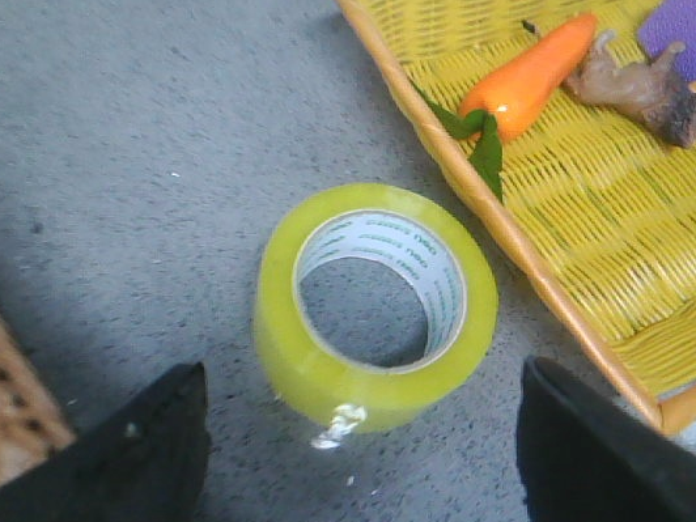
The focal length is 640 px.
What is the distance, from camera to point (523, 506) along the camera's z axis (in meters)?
0.31

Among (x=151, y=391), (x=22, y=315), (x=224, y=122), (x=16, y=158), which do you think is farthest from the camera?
(x=224, y=122)

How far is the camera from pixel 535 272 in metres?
0.31

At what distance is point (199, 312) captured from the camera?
1.057ft

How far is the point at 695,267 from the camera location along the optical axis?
0.39 m

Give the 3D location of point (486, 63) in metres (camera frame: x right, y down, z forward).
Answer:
(0.090, -0.129, 0.418)

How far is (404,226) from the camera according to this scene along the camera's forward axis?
1.058 ft

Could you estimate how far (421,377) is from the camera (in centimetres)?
28.0

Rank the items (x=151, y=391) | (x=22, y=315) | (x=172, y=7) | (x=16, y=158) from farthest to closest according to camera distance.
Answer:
(x=172, y=7), (x=16, y=158), (x=22, y=315), (x=151, y=391)

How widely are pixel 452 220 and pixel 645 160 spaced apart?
0.18 meters

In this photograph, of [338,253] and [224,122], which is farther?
[224,122]

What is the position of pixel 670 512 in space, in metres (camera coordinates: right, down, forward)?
(0.034, 0.026, 0.068)

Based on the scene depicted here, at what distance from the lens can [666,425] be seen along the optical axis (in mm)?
273

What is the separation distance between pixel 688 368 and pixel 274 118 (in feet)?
0.84

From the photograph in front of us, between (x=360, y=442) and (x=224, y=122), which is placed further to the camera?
(x=224, y=122)

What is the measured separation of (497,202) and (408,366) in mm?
98

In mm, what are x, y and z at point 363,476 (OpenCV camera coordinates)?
(7, 101, 304)

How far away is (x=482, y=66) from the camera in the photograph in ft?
1.37

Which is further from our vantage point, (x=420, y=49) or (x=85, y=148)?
(x=420, y=49)

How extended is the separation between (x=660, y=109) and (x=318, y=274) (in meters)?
0.25

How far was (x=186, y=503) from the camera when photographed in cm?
9.9

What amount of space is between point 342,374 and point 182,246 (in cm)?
11.8
